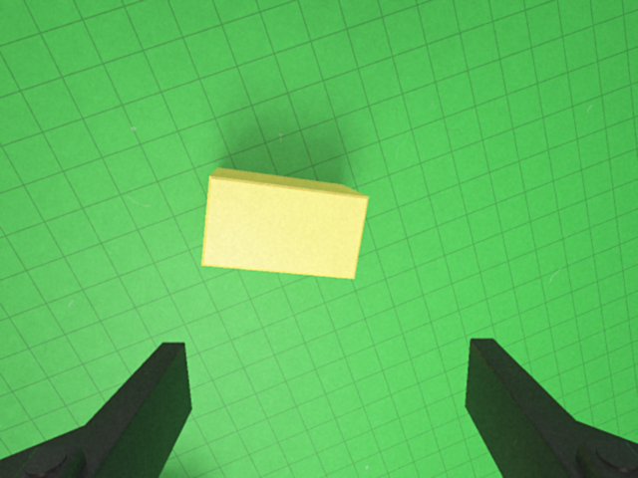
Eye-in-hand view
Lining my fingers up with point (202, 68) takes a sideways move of 69 millimetres left.
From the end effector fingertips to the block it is 113 millimetres.
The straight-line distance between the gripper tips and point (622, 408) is 383 millimetres.
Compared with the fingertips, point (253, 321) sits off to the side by 47 millimetres left.
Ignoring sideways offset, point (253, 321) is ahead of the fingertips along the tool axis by 166 millimetres.
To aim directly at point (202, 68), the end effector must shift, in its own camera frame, up.
